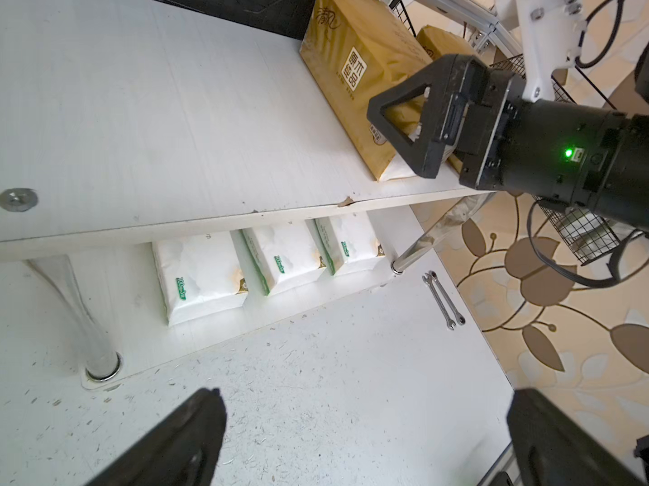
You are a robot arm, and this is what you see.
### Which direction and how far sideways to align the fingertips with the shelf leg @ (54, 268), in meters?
0.164 meters left.

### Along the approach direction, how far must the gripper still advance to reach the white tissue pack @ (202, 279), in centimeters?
24.1 centimeters.

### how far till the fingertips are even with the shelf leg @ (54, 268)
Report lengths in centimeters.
7.1 centimeters.

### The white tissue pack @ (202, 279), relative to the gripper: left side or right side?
Left.

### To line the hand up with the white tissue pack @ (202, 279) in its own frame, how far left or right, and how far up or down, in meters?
0.201 meters left, then 0.125 meters down.

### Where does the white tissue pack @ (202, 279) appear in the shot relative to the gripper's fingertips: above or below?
Above.

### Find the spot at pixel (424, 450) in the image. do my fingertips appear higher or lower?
Higher.

